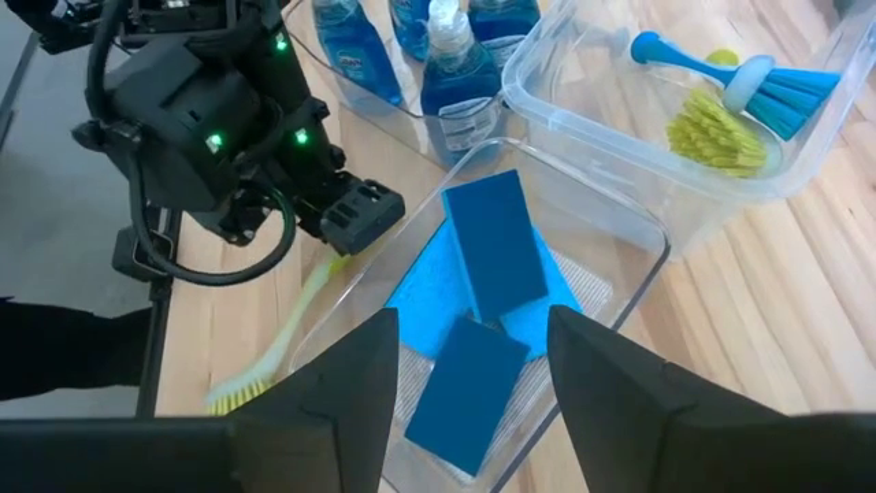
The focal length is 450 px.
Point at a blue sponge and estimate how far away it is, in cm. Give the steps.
Pixel: (482, 358)
Endpoints: (439, 457), (494, 330)
Size in the image = sqrt((494 - 439)**2 + (457 - 330)**2) = 138 px
Physical size ~ 10.4 cm
Distance from the camera = focal length * physical size / size in the image = 450 * 10.4 / 138 = 33.9 cm
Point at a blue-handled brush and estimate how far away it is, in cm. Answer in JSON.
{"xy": [780, 95], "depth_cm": 23.8}
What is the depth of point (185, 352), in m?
0.436
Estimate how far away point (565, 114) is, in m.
0.277
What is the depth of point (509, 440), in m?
0.344
